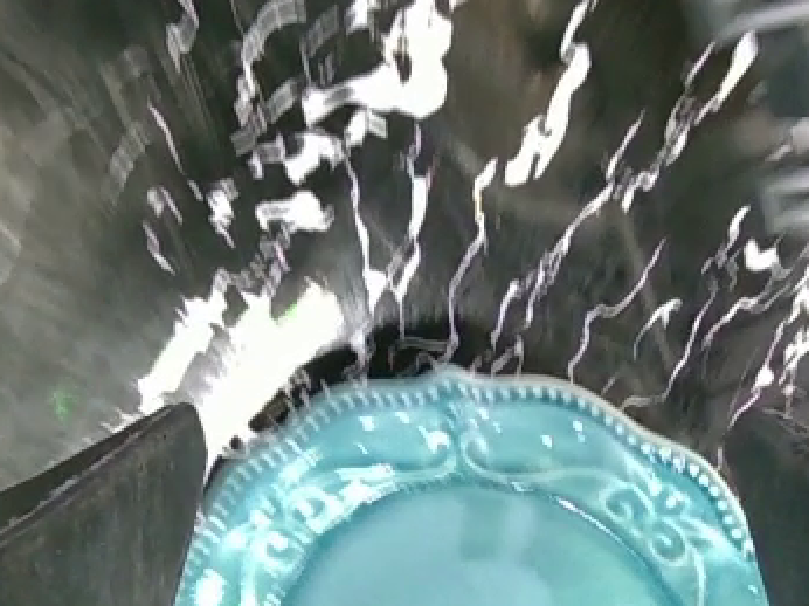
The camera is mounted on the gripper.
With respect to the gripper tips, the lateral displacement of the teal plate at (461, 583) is 0.7cm to the left.
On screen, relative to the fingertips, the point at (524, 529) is lower.
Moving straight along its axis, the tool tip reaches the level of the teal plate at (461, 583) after 4.4cm.
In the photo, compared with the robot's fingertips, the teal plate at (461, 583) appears lower.
